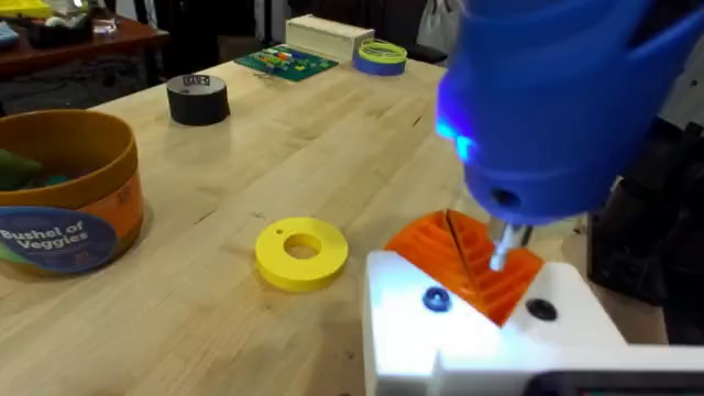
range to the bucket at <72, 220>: 31.1 cm
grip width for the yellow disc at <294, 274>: 8.6 cm
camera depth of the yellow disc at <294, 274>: 35.8 cm
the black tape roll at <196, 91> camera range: 58.4 cm
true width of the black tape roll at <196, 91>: 7.9 cm
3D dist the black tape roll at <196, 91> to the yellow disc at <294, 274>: 36.3 cm
